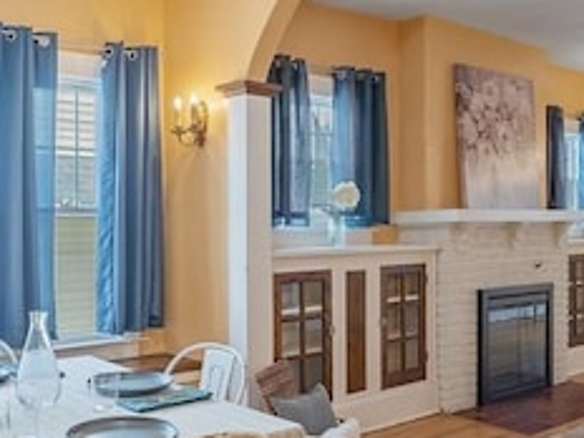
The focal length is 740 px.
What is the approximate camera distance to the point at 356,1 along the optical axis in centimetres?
490

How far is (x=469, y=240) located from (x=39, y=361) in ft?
12.4

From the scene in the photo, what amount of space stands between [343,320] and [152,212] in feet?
4.41

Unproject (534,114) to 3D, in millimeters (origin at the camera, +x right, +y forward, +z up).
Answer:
(1988, 6341, 867)

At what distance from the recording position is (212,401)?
2.39 metres

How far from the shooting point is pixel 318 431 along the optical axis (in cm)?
390

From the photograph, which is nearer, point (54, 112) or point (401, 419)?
point (54, 112)

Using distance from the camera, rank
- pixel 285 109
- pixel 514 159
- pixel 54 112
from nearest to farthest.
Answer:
pixel 54 112, pixel 285 109, pixel 514 159

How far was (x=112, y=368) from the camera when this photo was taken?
2.74 meters

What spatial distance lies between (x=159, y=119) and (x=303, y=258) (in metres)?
1.15

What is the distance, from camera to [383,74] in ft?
17.1

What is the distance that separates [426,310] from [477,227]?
715mm

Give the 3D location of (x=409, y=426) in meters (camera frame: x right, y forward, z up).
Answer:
(0.73, 4.82, -1.32)

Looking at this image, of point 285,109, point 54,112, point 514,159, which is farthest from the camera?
point 514,159

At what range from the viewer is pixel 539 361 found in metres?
5.90

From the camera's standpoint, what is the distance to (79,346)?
3.98 meters

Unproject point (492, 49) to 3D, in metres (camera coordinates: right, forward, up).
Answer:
(1.53, 5.90, 1.32)

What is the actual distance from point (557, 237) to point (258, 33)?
3.51 metres

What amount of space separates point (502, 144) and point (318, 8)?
191cm

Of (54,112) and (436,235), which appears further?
(436,235)

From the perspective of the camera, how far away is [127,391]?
2.37 meters

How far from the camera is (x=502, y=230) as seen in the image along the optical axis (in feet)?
18.3

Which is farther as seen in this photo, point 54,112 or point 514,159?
point 514,159
